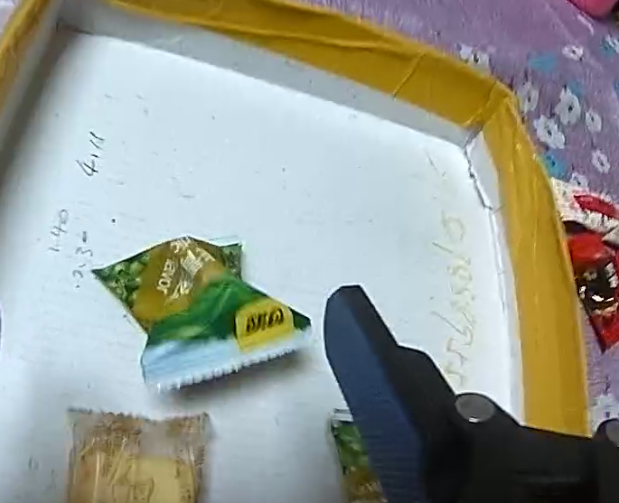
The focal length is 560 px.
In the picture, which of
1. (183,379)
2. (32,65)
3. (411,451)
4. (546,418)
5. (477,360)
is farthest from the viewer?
(477,360)

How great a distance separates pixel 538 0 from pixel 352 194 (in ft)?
1.046

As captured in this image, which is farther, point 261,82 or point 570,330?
point 261,82

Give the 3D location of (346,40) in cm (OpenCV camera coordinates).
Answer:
(1.9, -9.1, 23.3)

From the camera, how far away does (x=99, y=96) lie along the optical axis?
0.663 ft

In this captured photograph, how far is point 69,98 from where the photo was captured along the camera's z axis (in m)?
0.196

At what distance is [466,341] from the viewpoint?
0.228m

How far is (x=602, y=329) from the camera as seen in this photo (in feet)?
0.860

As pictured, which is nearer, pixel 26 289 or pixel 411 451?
pixel 411 451

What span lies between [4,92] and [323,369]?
0.147m

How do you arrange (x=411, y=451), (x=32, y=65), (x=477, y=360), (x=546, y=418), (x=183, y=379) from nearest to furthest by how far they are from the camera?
(x=411, y=451) → (x=183, y=379) → (x=32, y=65) → (x=546, y=418) → (x=477, y=360)

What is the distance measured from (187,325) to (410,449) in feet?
0.266

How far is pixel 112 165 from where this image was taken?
0.193 meters

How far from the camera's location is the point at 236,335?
15.3 centimetres

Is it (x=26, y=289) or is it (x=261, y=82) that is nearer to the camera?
(x=26, y=289)

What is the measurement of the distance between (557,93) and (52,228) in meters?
0.304

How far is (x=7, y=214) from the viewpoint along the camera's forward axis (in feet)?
0.547

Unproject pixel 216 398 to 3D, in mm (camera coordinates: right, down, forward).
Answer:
(-28, 48, 175)

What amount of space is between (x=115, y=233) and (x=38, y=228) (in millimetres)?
27

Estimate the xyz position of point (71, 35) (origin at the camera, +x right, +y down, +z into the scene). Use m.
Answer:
(-0.099, -0.091, 0.207)

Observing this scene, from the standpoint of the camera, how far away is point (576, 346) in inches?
7.86

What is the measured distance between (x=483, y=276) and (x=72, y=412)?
0.181 metres

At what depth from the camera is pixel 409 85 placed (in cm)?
25.3
